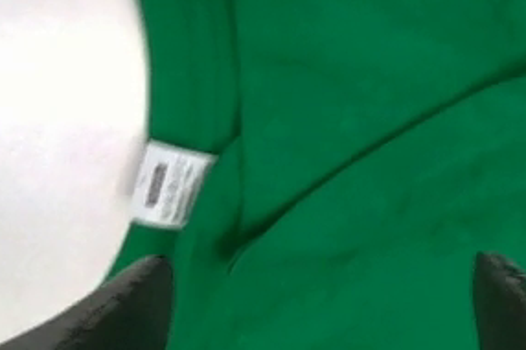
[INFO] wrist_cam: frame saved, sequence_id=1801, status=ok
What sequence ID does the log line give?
1801
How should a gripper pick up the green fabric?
Pinch a raised fold gently
In this image, is the little white label at 168,183 narrower than 1.2 cm? Write 1 for yes and 0 for no.
0
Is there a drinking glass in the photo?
No
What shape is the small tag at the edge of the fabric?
Roughly rectangular
